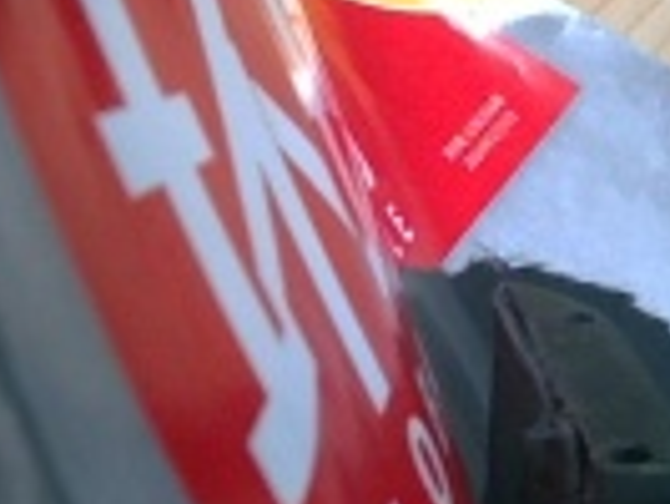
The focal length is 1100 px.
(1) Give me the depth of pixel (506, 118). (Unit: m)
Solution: Around 0.193 meters
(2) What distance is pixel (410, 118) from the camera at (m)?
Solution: Around 0.190 meters
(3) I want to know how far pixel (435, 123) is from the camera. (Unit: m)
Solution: Around 0.190 meters
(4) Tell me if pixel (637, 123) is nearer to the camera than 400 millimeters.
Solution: Yes
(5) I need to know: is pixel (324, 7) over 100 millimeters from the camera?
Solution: Yes
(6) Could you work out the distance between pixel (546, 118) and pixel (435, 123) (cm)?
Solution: Around 2.1 centimeters
